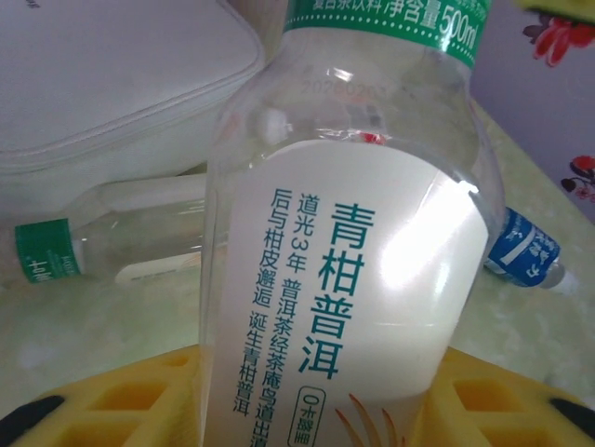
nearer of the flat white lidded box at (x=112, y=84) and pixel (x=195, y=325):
The flat white lidded box at (x=112, y=84)
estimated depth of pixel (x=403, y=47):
6.4 centimetres
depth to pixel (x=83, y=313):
24.7 centimetres
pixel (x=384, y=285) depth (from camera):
5.9 centimetres
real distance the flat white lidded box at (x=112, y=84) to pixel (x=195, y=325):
17.3 centimetres
